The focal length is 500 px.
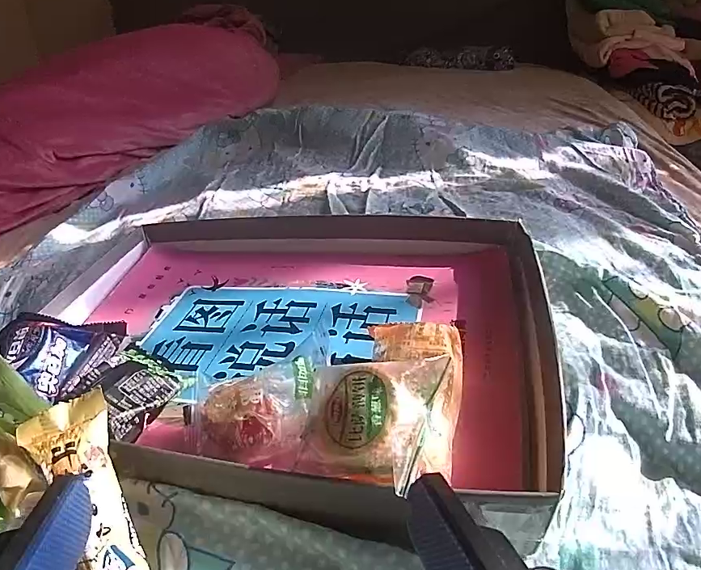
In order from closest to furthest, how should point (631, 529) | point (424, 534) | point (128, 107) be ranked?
1. point (424, 534)
2. point (631, 529)
3. point (128, 107)

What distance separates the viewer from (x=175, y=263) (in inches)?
14.93

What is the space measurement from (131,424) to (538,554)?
0.187 metres

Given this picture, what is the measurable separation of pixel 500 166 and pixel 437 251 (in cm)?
24.4

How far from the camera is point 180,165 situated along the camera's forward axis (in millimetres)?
645

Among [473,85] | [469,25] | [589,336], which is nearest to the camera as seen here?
[589,336]

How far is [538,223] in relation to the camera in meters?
0.417

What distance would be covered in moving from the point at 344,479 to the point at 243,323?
0.532ft

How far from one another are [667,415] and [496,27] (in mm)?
1914

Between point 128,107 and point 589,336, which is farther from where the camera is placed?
point 128,107

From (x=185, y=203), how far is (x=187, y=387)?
306mm

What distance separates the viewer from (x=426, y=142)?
57.6cm

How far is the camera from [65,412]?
0.515ft

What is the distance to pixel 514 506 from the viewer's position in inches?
5.77

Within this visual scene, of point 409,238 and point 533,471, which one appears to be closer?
point 533,471

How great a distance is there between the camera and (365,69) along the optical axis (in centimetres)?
163.5

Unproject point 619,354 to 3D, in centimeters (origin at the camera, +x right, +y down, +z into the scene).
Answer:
(14.9, 3.2, 24.1)

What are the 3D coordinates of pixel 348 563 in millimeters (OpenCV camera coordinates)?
(3, 98, 157)

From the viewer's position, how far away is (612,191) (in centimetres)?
48.7

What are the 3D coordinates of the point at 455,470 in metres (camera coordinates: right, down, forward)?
(0.046, 0.075, 0.192)

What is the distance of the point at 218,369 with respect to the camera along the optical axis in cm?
26.2

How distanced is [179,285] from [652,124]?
138.9 centimetres

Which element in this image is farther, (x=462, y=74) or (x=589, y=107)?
(x=462, y=74)
